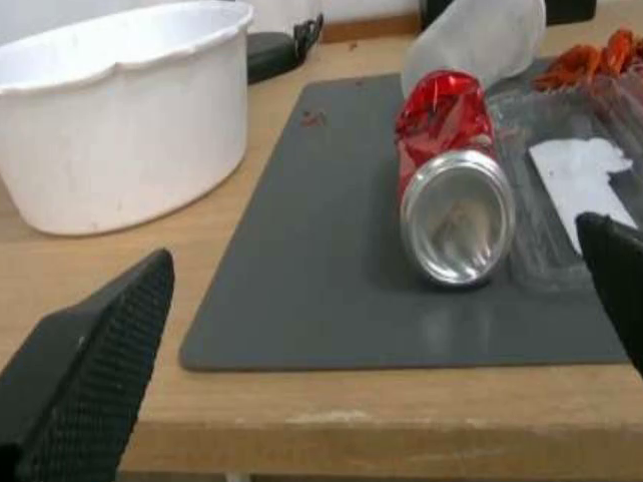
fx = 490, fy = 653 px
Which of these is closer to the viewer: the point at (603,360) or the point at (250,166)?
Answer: the point at (603,360)
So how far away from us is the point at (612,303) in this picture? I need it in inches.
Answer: 4.1 in
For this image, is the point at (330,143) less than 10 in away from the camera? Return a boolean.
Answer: false
